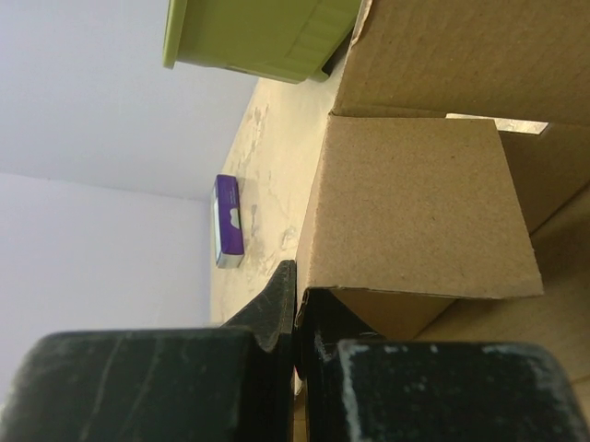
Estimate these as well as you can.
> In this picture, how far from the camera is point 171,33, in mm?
299 mm.
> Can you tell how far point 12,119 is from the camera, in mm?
694 mm.
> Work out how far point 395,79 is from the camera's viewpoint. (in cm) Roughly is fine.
10 cm.
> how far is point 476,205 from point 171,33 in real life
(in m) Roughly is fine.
0.30 m.
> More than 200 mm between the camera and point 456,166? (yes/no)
No.
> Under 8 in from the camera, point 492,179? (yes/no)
Yes.
